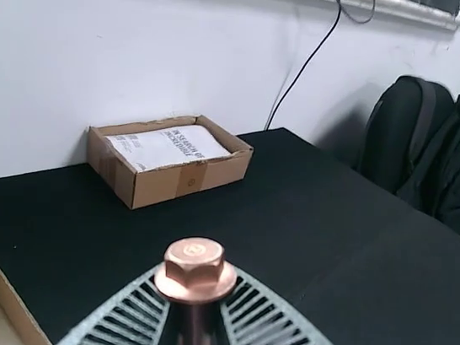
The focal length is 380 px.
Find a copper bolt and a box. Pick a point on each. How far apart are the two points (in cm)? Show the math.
Copper bolt: at (195, 277), depth ≈ 10.6 cm
Box: at (136, 190), depth ≈ 46.5 cm
Offset across the image ≈ 10.8 cm
Depth offset = 46.5 - 10.6 = 35.9 cm
Total distance = √(offset across the image² + depth offset²) = √(10.8² + 35.9²) = 37.5 cm
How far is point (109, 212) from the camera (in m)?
0.459
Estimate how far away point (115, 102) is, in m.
0.513
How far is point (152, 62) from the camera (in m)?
0.521
